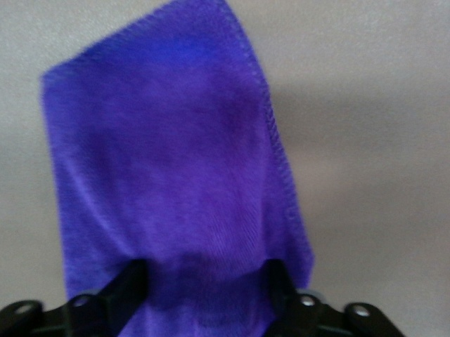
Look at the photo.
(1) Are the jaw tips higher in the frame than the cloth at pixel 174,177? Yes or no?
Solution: No.
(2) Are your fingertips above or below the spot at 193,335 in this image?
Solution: Above.
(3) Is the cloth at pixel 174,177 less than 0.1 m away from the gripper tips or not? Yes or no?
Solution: Yes.
